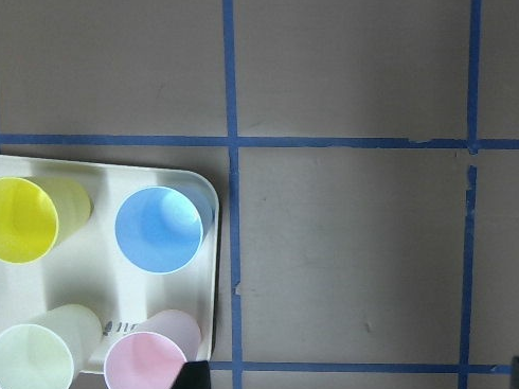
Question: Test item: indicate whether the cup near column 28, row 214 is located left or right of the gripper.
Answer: left

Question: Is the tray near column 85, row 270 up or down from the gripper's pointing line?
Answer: down

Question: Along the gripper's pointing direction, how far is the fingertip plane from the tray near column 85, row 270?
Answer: about 341 millimeters

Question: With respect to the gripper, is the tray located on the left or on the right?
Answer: left

